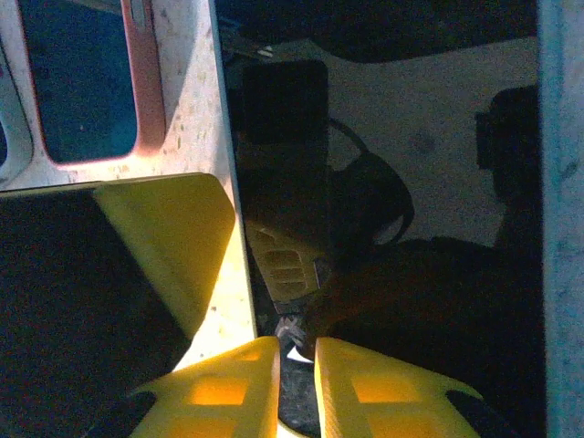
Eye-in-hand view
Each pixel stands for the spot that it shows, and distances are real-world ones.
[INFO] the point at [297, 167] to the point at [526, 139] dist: 4.8 cm
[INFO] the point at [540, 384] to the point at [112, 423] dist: 7.7 cm
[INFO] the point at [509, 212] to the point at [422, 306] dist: 2.7 cm
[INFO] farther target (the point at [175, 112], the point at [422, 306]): the point at [175, 112]
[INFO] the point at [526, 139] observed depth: 6.5 cm
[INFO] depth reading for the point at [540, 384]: 6.8 cm
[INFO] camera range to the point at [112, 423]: 5.6 cm
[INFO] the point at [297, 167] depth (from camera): 8.9 cm
